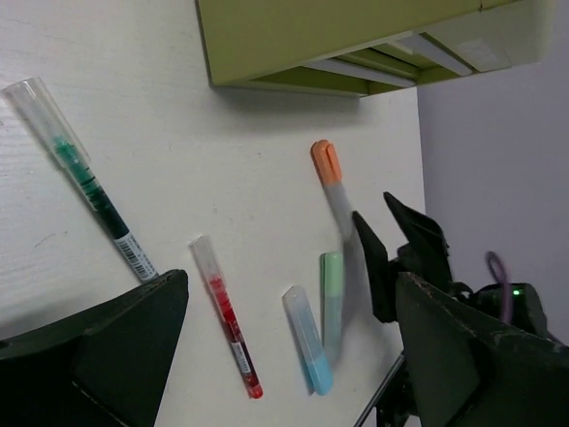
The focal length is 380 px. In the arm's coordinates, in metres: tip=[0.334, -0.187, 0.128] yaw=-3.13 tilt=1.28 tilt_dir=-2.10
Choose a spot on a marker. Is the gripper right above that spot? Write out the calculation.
Marker: pixel (29, 94)
Spot straight below the gripper: (115, 275)
Gap right in the image ≈ -0.050 m
Gap up in the image ≈ 0.080 m
Image right, in the arm's axes = (cos(yaw), sin(yaw)) = (cos(-3.13), sin(-3.13)) = (-1.000, -0.012)
Image up, in the arm's axes = (-sin(yaw), cos(yaw)) = (0.012, -1.000)
Move = gap right × image right + gap up × image up = -0.050 × (-1.000, -0.012) + 0.080 × (0.012, -1.000) = (0.051, -0.079) m
New position = tip + move = (0.334, -0.187) + (0.051, -0.079) = (0.385, -0.266) m
Distance to move = √(0.051² + (-0.079)²) = 0.094 m
Lined up (within 0.02 m)? 0.094 ≥ 0.02, so no
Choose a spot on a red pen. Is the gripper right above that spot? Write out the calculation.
Red pen: pixel (201, 247)
Spot straight below the gripper: (115, 275)
Gap right in the image ≈ 0.059 m
Gap up in the image ≈ 0.017 m
Image right, in the arm's axes = (cos(yaw), sin(yaw)) = (cos(-3.13), sin(-3.13)) = (-1.000, -0.012)
Image up, in the arm's axes = (-sin(yaw), cos(yaw)) = (0.012, -1.000)
Move = gap right × image right + gap up × image up = 0.059 × (-1.000, -0.012) + 0.017 × (0.012, -1.000) = (-0.059, -0.018) m
New position = tip + move = (0.334, -0.187) + (-0.059, -0.018) = (0.275, -0.205) m
Distance to move = √((-0.059)² + (-0.018)²) = 0.062 m
Lined up (within 0.02 m)? 0.062 ≥ 0.02, so no
